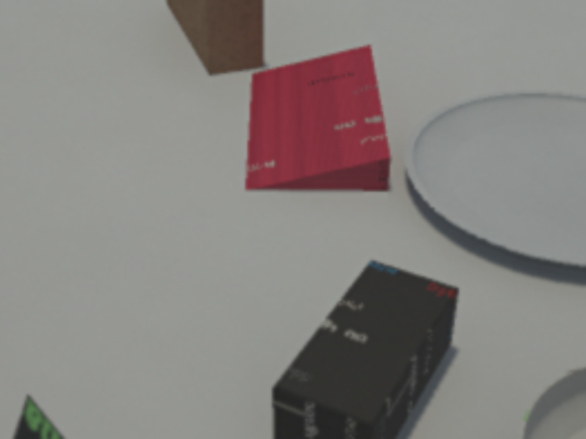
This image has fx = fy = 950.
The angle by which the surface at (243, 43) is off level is 90°.
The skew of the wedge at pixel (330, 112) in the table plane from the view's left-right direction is 89°.
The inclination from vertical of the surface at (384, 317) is 90°.
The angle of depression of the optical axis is 35°.
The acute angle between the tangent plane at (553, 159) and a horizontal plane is 0°.
